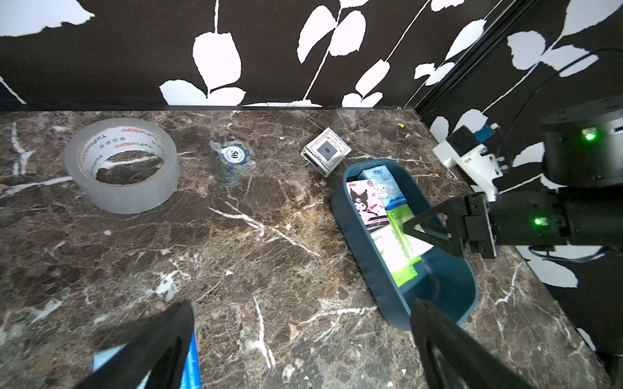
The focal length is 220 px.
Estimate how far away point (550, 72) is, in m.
0.50
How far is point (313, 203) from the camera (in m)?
0.37
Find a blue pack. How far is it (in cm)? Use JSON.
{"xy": [392, 199], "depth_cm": 35.8}
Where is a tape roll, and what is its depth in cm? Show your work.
Pixel: (111, 136)
Endpoints: (116, 118), (126, 213)
Size in pixels = sqrt((126 - 116)^2 + (213 - 118)^2) = 96 px
True size: about 10.6 cm
Depth = focal length * true size / size in pixels = 220 * 10.6 / 96 = 24.3 cm
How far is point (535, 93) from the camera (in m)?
0.53
